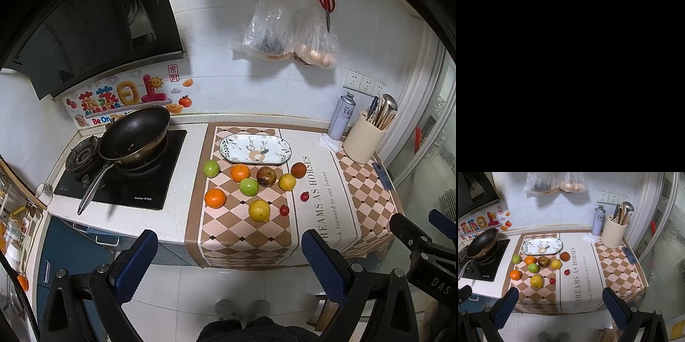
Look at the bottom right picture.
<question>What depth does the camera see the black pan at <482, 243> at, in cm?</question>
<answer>65.3</answer>
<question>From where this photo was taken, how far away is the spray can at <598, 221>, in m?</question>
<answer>0.643</answer>
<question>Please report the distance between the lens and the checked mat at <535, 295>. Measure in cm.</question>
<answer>47.3</answer>
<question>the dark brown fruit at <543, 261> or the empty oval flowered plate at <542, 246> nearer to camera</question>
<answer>dark brown fruit</answer>
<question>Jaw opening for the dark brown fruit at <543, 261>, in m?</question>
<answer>0.073</answer>
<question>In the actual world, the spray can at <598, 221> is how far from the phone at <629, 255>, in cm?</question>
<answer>33.2</answer>
